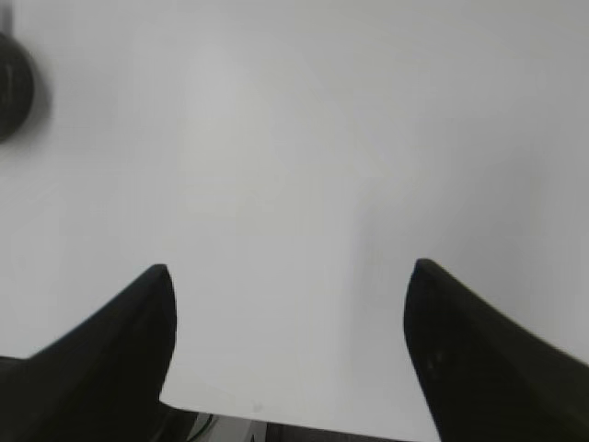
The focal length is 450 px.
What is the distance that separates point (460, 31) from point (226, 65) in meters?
0.170

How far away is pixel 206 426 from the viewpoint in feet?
1.211

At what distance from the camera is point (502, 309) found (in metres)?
0.342

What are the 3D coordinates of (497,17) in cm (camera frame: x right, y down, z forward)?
(14.1, -13.1, 32.0)

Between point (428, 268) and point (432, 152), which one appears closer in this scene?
point (428, 268)

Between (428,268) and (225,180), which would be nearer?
(428,268)

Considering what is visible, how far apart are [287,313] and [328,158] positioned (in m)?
0.125

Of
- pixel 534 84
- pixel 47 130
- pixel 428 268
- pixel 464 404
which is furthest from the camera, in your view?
pixel 47 130

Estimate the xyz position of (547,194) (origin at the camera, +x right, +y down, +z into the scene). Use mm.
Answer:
(182, -7, 330)

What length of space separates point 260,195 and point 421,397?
0.200 meters

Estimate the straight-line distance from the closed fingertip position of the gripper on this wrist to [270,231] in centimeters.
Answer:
22.9

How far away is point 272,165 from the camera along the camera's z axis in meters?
0.343

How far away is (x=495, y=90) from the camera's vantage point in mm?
325

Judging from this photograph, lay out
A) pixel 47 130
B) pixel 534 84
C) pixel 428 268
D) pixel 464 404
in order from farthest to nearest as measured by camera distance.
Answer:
pixel 47 130
pixel 534 84
pixel 428 268
pixel 464 404

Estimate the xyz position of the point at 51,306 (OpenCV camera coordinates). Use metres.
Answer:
(-0.198, 0.082, 0.368)

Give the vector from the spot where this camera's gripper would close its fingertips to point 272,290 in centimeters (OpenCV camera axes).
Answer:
(-1.7, 4.2, 23.3)

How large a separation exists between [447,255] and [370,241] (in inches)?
2.29

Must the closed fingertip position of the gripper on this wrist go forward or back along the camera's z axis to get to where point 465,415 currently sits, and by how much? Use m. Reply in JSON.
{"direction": "back", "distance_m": 0.034}

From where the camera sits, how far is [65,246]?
0.362m

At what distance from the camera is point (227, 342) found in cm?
36.1

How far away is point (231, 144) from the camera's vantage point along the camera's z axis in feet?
1.127

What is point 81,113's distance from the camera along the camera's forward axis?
0.350 metres

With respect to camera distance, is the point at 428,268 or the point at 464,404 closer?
the point at 464,404

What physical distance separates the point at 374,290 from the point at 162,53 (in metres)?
0.240

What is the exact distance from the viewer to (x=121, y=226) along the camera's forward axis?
0.357 m

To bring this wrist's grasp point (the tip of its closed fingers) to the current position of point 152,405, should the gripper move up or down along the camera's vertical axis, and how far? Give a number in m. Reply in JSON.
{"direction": "down", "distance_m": 0.021}

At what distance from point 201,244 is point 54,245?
11.8cm
